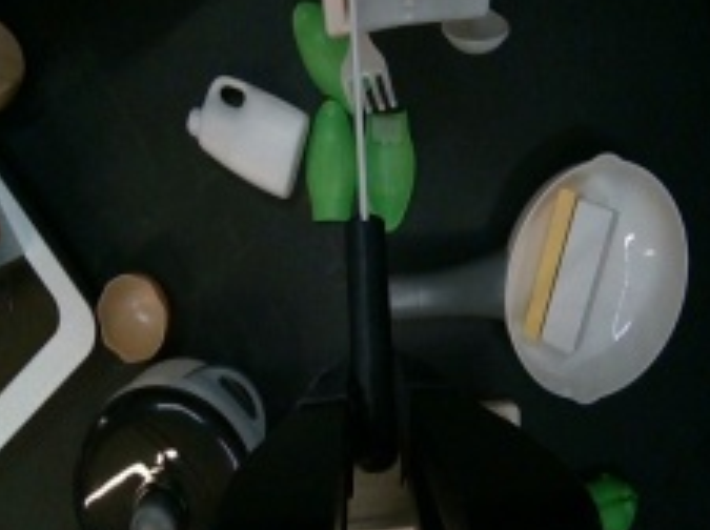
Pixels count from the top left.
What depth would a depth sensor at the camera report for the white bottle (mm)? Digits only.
289
